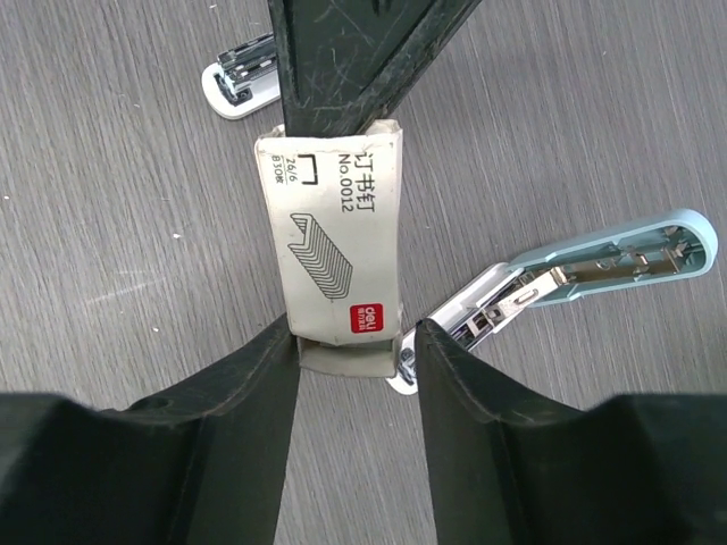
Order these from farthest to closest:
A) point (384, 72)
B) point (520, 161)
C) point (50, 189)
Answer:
point (520, 161) → point (50, 189) → point (384, 72)

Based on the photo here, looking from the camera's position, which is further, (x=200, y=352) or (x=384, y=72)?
(x=200, y=352)

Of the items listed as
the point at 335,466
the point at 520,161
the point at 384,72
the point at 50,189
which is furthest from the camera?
the point at 520,161

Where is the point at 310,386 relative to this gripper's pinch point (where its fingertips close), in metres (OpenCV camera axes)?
(-0.028, 0.046, 0.099)

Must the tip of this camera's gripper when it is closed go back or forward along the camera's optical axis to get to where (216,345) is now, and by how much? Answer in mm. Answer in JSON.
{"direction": "forward", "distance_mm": 86}

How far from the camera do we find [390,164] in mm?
96

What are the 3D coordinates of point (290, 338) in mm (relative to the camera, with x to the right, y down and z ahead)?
(-21, 19, 124)

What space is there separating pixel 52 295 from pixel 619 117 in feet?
1.222

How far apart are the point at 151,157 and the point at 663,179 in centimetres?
34.8

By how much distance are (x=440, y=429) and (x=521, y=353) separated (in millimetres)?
211

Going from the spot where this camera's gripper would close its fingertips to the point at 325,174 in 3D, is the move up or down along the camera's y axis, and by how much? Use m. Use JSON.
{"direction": "up", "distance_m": 0.039}

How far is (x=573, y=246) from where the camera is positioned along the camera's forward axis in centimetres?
22.6

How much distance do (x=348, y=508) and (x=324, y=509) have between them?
0.55 inches

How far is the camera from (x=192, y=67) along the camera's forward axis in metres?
0.236

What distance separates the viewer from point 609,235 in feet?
0.689

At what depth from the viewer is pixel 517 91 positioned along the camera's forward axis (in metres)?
0.294

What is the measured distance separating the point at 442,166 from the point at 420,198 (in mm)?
25

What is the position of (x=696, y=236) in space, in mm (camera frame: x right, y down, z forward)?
(138, -15, 183)

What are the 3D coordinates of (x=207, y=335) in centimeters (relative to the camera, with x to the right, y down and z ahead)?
(-8.3, 3.3, 23.4)

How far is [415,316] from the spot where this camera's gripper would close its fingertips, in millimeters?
123

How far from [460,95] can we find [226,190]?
0.516ft

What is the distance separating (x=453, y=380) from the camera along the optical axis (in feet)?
0.294

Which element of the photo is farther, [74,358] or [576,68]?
[576,68]

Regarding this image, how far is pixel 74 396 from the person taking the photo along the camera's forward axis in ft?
0.707

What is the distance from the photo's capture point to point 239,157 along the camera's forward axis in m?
0.242

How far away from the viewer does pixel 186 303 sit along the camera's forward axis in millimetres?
232

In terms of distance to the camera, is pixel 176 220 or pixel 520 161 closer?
pixel 176 220
